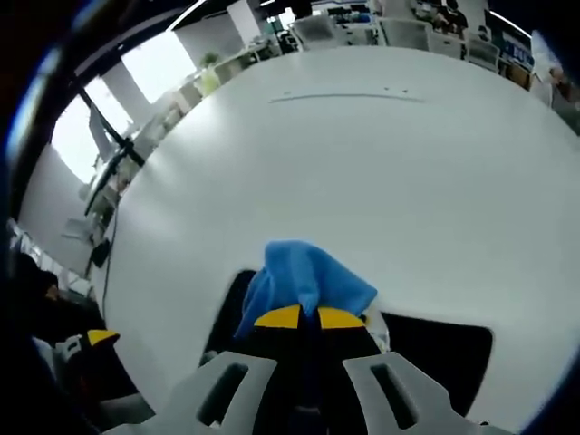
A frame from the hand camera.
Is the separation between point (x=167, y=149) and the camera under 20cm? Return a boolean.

false

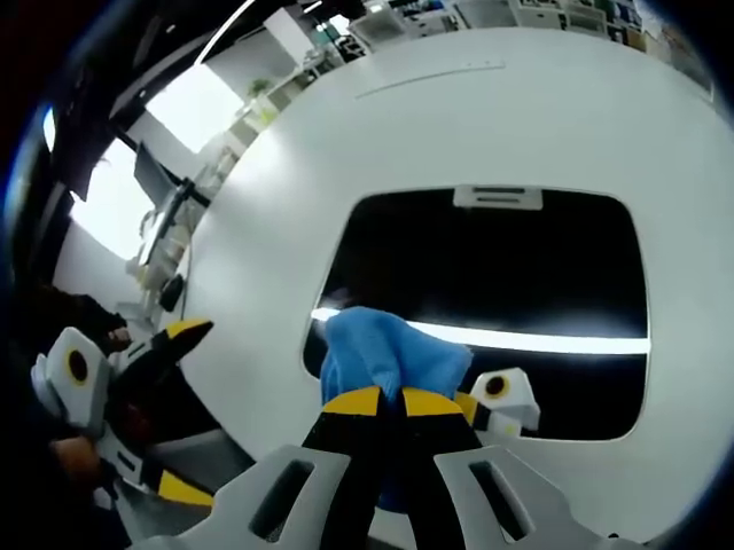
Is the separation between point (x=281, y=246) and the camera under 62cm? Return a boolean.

true

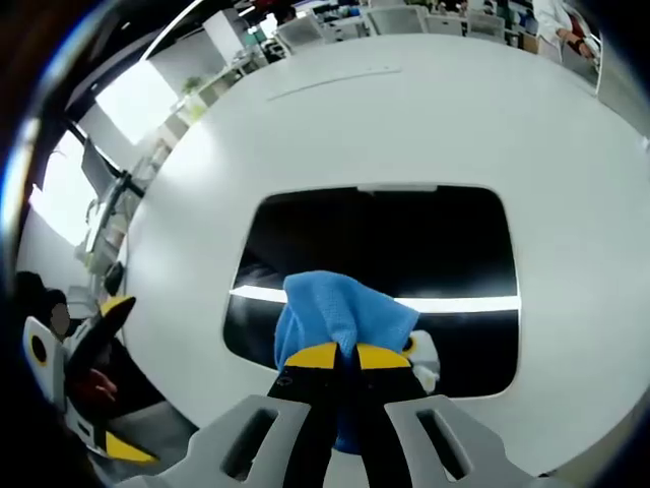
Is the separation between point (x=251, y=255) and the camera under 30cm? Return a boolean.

true

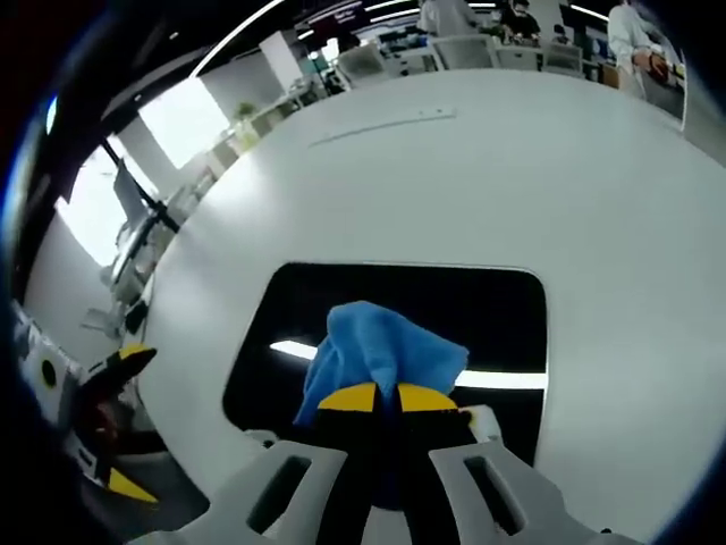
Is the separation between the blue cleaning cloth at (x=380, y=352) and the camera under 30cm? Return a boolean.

true

